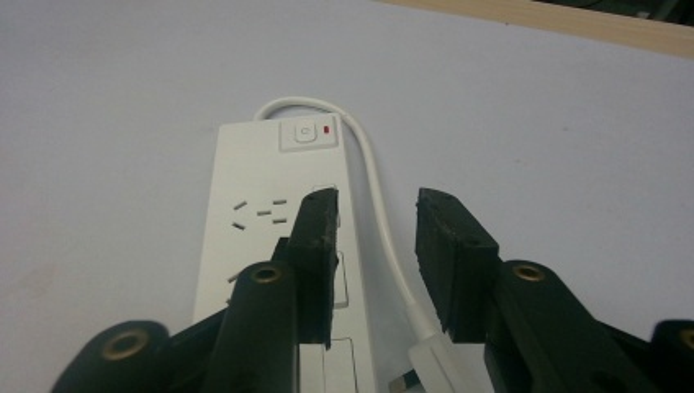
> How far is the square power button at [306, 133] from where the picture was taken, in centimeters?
23.4 centimeters
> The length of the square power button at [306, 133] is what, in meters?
0.038 meters
